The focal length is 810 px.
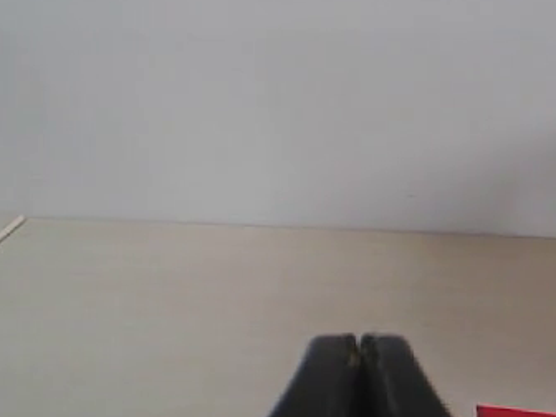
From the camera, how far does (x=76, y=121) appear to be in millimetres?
626

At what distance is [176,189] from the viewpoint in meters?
0.634

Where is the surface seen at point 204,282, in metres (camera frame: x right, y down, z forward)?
(-0.049, 0.050, 0.560)

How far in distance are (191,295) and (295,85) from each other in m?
0.162

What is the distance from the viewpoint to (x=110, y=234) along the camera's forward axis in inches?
25.37

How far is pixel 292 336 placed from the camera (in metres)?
0.490

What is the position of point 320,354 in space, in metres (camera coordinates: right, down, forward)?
(0.006, 0.019, 0.109)

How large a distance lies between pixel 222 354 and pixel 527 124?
0.849 ft

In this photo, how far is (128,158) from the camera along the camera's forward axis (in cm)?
63.1

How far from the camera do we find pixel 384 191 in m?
0.597

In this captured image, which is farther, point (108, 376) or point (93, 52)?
point (93, 52)

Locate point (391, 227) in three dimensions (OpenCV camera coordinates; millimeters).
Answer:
(85, 14, 609)

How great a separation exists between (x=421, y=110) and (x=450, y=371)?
19.8cm

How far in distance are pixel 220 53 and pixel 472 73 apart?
17.6cm

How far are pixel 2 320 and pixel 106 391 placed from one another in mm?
116

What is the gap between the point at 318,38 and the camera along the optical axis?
21.90 inches

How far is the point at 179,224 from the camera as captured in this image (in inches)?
25.60

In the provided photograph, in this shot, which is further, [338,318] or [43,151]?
[43,151]

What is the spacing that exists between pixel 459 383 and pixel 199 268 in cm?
21.5

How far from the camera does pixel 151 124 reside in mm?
614

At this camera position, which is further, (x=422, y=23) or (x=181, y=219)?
(x=181, y=219)
